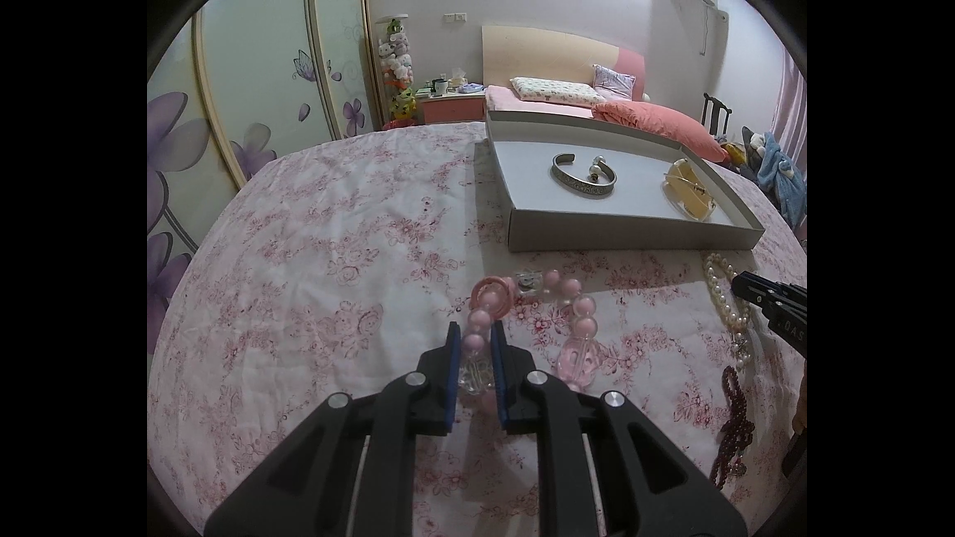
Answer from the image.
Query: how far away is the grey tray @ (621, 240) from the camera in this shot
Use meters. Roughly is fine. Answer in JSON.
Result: {"value_m": 0.16}
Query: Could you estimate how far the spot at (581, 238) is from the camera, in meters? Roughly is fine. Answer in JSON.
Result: {"value_m": 0.16}
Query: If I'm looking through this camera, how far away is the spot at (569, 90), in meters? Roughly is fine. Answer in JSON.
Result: {"value_m": 1.39}
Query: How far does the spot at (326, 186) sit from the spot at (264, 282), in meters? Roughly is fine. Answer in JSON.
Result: {"value_m": 0.13}
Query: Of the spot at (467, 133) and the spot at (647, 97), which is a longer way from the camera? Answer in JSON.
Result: {"value": "spot at (647, 97)"}
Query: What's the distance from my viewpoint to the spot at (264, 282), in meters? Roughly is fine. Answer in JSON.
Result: {"value_m": 0.15}
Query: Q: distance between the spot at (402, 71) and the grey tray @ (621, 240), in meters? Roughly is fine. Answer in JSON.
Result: {"value_m": 2.00}
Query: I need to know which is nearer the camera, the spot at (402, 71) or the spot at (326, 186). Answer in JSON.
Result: {"value": "spot at (326, 186)"}
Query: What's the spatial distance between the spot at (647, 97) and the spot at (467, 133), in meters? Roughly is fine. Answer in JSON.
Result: {"value_m": 2.51}
